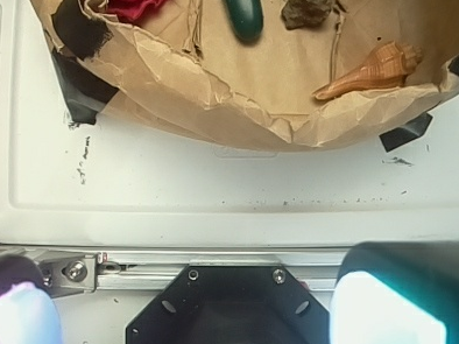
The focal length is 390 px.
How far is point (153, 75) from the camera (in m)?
0.171
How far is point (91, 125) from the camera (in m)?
0.294
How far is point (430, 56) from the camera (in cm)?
26.6
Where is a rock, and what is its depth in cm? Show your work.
Position in the image: (308, 8)
Endpoints: (284, 5), (332, 5)
Size in the image = 332 - 284 = 48 px
Real size ≈ 3.4 cm
Distance = focal length * real size / size in the image = 390 * 3.4 / 48 = 27.6 cm
